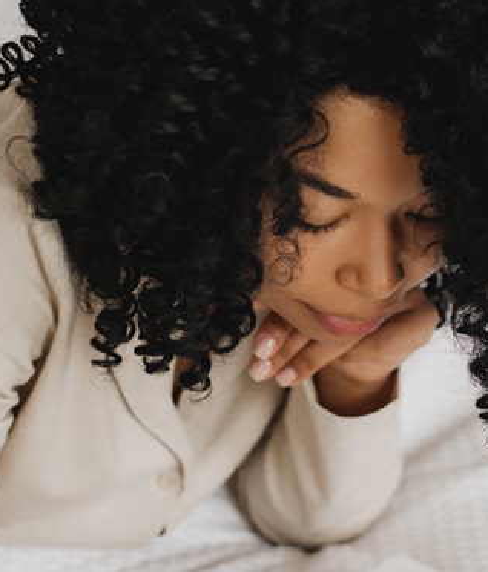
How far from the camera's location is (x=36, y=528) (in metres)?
1.21

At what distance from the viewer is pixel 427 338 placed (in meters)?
1.19

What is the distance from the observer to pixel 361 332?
104cm

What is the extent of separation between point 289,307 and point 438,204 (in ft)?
0.57

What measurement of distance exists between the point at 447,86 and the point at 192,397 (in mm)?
397

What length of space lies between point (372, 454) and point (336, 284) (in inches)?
13.2

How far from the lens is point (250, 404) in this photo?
1282 mm

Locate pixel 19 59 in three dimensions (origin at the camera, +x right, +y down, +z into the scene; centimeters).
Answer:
(-14, -14, 103)

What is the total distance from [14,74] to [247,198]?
198 mm

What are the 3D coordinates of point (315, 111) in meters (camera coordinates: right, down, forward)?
(0.04, -0.09, 0.89)

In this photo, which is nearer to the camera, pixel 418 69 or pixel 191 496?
pixel 418 69

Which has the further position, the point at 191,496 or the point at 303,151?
the point at 191,496

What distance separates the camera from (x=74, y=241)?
1.00m

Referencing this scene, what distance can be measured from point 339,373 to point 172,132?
1.27 ft

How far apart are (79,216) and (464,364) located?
61cm

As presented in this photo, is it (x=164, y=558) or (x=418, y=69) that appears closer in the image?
(x=418, y=69)

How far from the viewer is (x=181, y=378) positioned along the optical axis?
3.60 feet

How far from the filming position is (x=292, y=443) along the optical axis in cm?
127

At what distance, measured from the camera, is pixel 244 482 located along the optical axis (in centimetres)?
134

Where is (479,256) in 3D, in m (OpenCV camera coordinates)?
(0.13, -0.02, 0.94)

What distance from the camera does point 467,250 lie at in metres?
0.93
